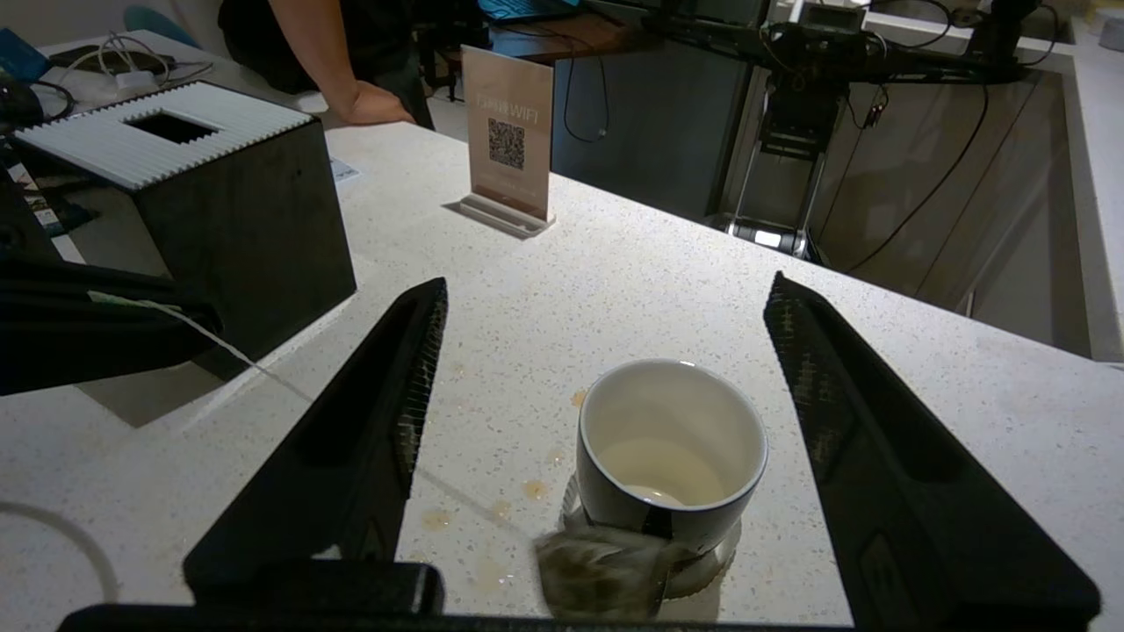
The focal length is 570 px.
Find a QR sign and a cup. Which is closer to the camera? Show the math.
QR sign: pixel (505, 134), depth ≈ 54.7 cm
Cup: pixel (673, 446), depth ≈ 30.5 cm
Depths: 30.5 < 54.7
Answer: cup
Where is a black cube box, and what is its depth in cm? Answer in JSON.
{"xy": [193, 165], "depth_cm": 34.0}
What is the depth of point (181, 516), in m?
0.33
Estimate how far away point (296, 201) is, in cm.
41.1
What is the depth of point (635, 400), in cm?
30.8
